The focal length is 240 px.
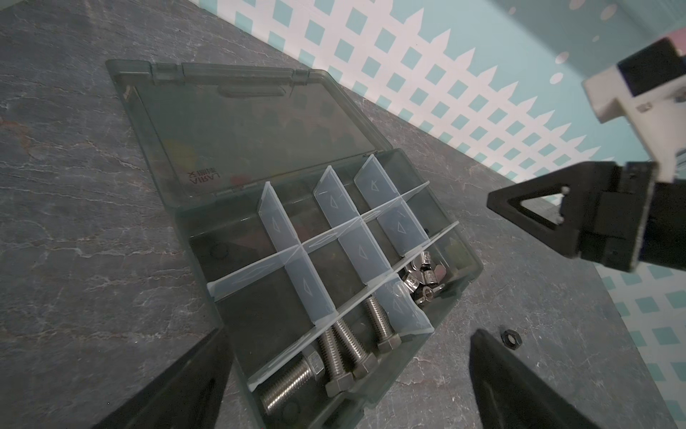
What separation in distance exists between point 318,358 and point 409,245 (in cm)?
16.5

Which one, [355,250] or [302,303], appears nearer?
[302,303]

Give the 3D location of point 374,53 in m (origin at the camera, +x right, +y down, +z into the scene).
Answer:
(0.052, -0.276, 0.461)

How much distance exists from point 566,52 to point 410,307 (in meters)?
0.537

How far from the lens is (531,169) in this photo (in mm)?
652

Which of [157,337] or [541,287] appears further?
[541,287]

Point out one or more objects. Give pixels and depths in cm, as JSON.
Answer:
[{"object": "containers", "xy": [297, 260], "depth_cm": 21.5}, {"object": "silver screws", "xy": [351, 344], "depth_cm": 22.3}]

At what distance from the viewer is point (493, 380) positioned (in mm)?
79

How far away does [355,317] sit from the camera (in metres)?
0.255

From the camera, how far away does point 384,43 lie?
0.448m

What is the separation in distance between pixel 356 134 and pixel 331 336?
0.961 feet

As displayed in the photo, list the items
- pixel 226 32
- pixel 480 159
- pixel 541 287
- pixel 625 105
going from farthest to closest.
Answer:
1. pixel 480 159
2. pixel 541 287
3. pixel 226 32
4. pixel 625 105

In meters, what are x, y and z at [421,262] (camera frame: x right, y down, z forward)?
(0.096, 0.068, 0.315)

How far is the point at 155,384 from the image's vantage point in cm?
6.4

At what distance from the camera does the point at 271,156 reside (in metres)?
0.307

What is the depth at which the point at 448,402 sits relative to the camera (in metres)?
0.259

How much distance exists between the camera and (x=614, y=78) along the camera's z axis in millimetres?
174

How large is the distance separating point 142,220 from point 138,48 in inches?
8.82
